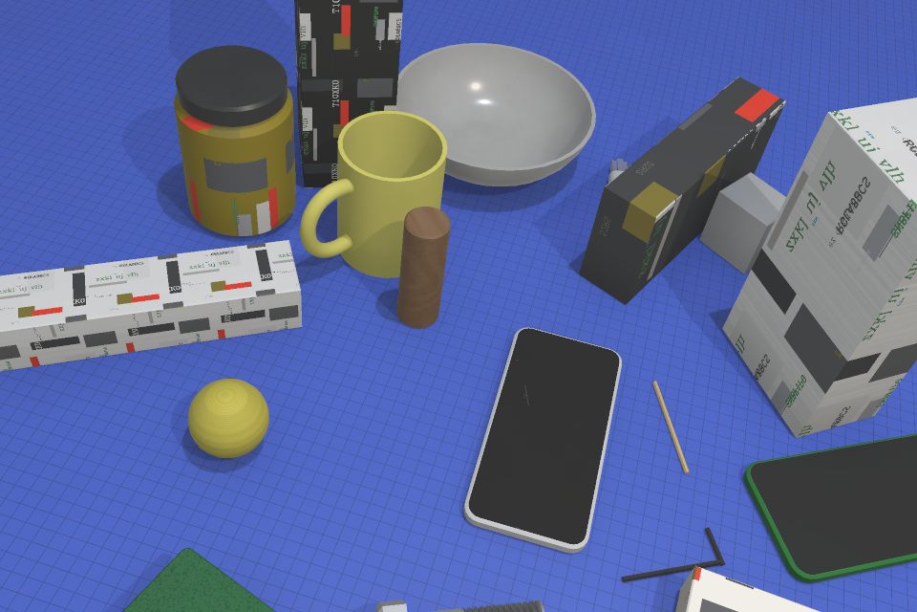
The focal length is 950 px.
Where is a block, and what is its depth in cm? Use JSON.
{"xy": [742, 220], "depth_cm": 66.0}
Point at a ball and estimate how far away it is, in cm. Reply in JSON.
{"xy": [228, 418], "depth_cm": 51.2}
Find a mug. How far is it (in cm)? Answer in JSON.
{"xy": [377, 197], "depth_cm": 59.1}
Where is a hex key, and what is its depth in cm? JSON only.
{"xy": [684, 567], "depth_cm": 52.3}
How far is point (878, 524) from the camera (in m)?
0.548
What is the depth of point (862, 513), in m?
0.552
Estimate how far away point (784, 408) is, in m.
0.597
